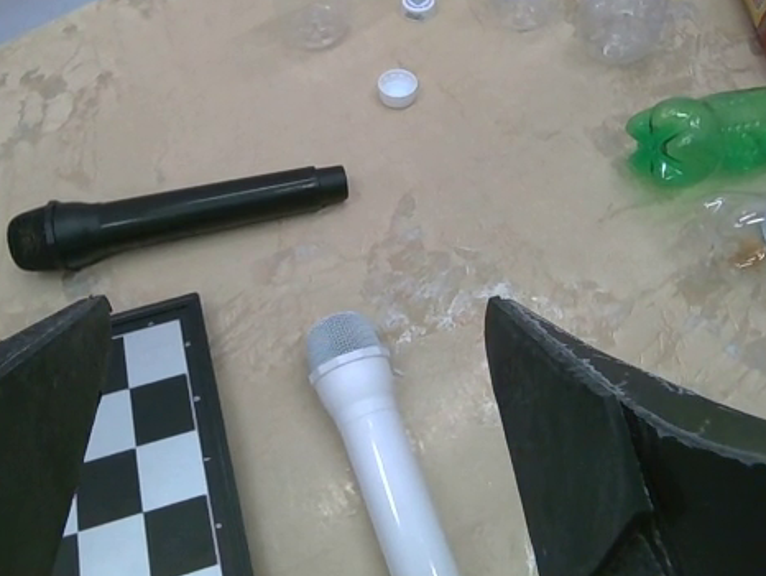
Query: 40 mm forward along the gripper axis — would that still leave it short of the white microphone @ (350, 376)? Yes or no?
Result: yes
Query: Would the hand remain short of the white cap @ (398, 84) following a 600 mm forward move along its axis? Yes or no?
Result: no
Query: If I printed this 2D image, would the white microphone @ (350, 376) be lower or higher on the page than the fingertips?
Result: The white microphone @ (350, 376) is lower in the 2D image.
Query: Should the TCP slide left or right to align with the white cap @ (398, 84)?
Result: Aligning the TCP with the white cap @ (398, 84) requires a shift to the right.
